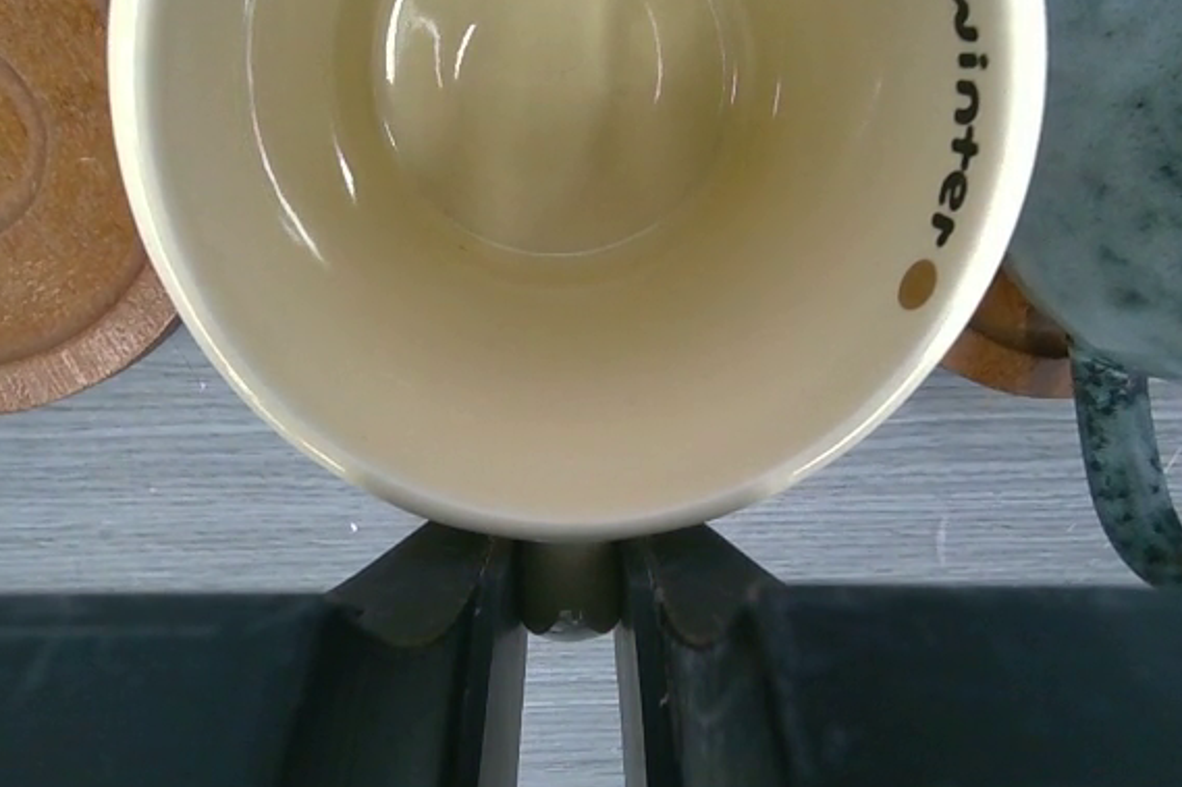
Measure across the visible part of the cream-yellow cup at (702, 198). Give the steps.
Physical size ≈ 9.2 cm
Edge pixels: (131, 198), (1023, 198)
Apparent size = 1023 − 131 = 892 px
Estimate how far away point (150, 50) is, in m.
0.08
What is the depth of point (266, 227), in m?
0.10
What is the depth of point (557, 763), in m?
0.21
